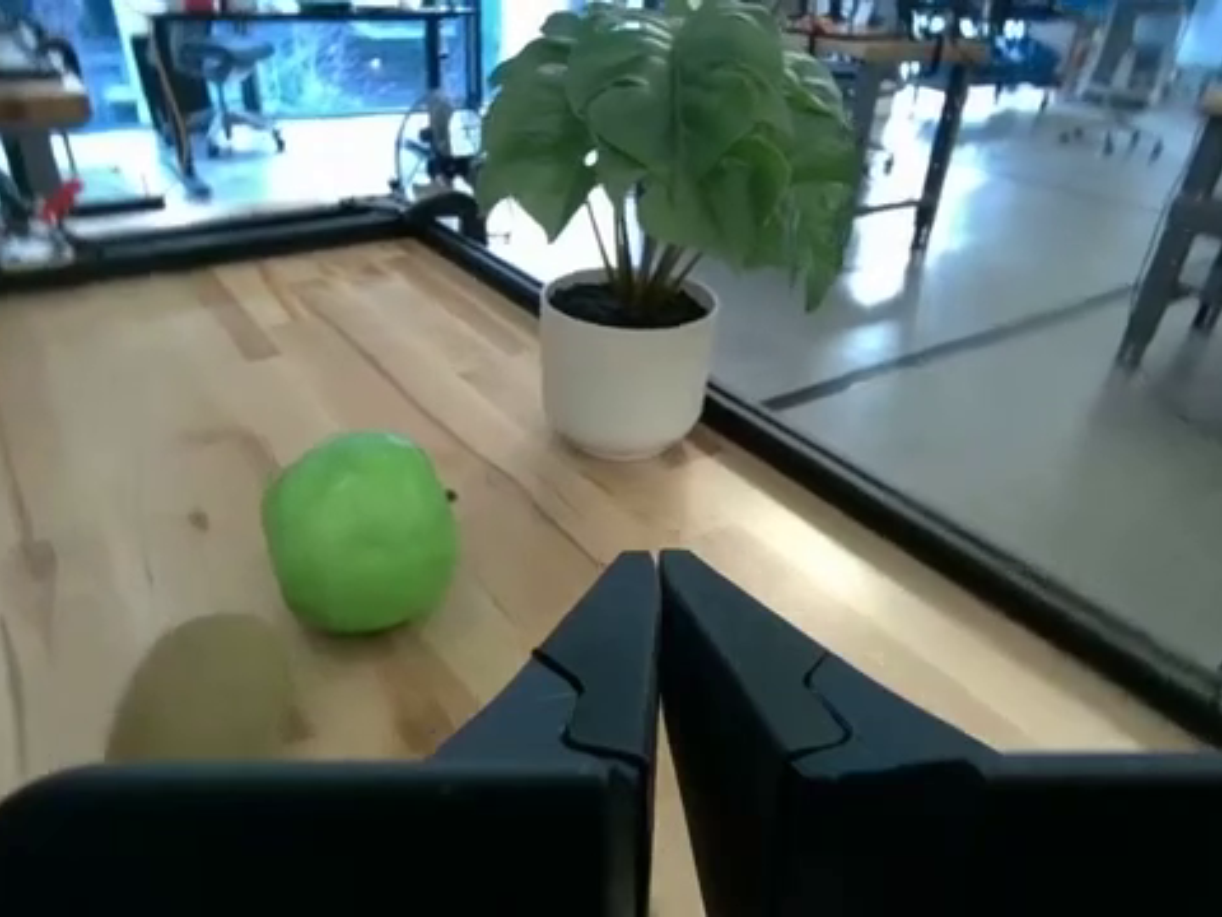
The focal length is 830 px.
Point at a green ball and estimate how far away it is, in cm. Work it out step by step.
Position in the image: (357, 500)
Edge pixels: (339, 435), (382, 627)
Apparent size = sqrt((382 - 339)^2 + (627 - 435)^2) = 197 px
Actual size ≈ 7.5 cm
Distance from the camera = focal length * actual size / apparent size = 830 * 7.5 / 197 = 31.6 cm
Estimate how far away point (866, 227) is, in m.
3.602
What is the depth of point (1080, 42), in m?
4.788
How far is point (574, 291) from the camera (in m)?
0.453
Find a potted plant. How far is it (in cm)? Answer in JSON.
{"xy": [658, 105], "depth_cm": 31.9}
